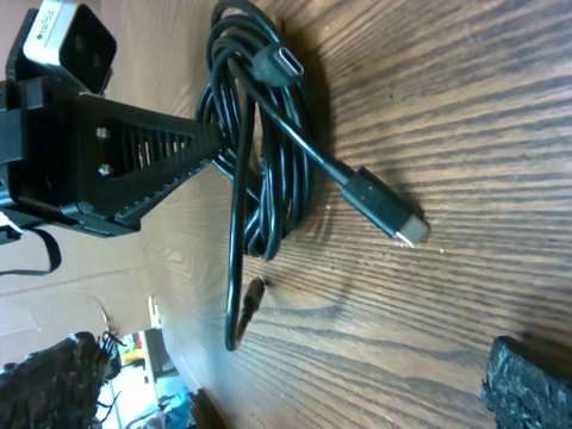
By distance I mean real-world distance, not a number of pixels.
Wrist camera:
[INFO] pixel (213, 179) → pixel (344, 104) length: 7 in
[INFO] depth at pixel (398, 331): 6 in
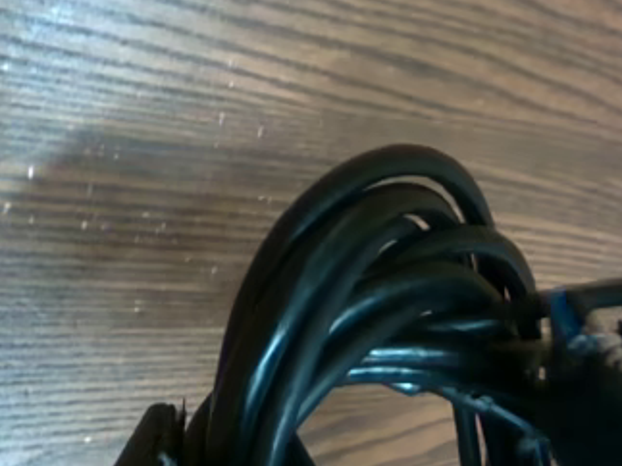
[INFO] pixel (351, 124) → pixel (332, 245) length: 5 in
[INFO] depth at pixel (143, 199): 7 in
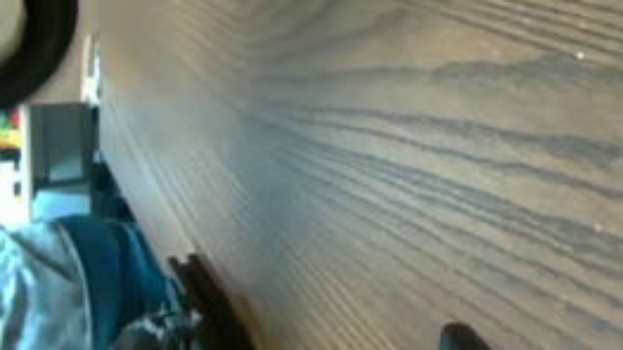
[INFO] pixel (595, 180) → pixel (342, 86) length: 5 in
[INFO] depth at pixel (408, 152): 10 in
